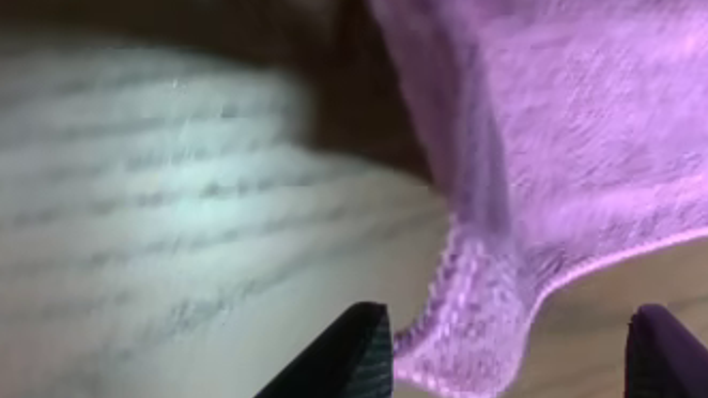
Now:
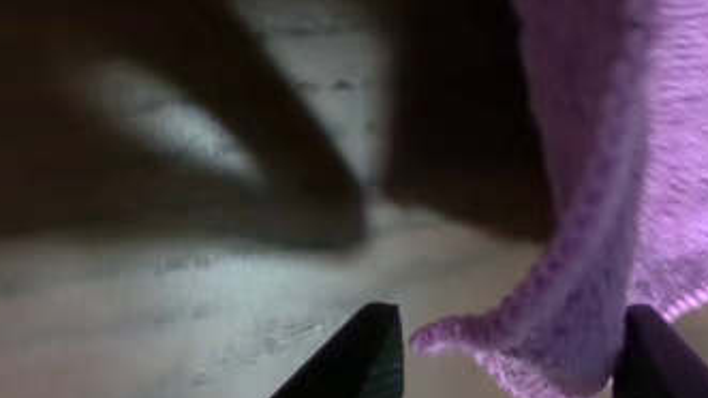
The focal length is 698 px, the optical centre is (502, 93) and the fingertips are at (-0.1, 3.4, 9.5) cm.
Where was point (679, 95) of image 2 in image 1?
[517, 108]
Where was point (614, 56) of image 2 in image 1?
[458, 92]
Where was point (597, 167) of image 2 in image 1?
[464, 178]
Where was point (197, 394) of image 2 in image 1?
[126, 366]
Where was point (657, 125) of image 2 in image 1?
[503, 133]
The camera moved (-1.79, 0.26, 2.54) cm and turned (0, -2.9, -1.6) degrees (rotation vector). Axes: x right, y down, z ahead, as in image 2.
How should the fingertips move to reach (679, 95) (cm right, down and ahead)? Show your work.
Match in image 1: (517, 108)
Lens distortion: small
With the camera's turn undone = (517, 108) rotated by (0, 2.9, 1.6) degrees = (552, 109)
Parallax in x = 552 - 679 = -127 px
Pixels from centre = 552 - 502 = 50 px
Depth = (focal length × move right - pixels from centre × move ahead) / parallax = (698 × (-1.79) - 50 × 2.54) / (-127) = (-1249.42 - 127) / (-127) = -1376.42 / (-127) = 10.8 cm
Right of the camera = (x - centre x) × depth / focal length = (679 - 502) × 10.8 / 698 = 2.7 cm
Down from the camera = (y - centre y) × depth / focal length = (95 - 93) × 10.8 / 698 = 0.0 cm
Offset = (right, down, depth) - fingertips = (2.7, 0.0, 10.8) - (-0.1, 3.4, 9.5) = (2.8, -3.4, 1.3) cm
Between the fingers? no
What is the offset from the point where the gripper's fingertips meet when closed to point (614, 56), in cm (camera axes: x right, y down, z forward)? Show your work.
Match in image 1: (458, 92)
Lens distortion: small
With the camera's turn undone = (458, 92) rotated by (0, 2.9, 1.6) degrees = (493, 91)
Parallax in x = 493 - 614 = -121 px
Pixels from centre = 493 - 502 = -9 px
Depth = (focal length × move right - pixels from centre × move ahead) / parallax = (698 × (-1.79) - (-9) × 2.54) / (-121) = (-1249.42 - (-22.86)) / (-121) = -1226.56 / (-121) = 10.1 cm
Right of the camera = (x - centre x) × depth / focal length = (614 - 502) × 10.1 / 698 = 1.6 cm
Down from the camera = (y - centre y) × depth / focal length = (56 - 93) × 10.1 / 698 = -0.5 cm
Offset = (right, down, depth) - fingertips = (1.6, -0.5, 10.1) - (-0.1, 3.4, 9.5) = (1.7, -3.9, 0.6) cm
Between the fingers? no
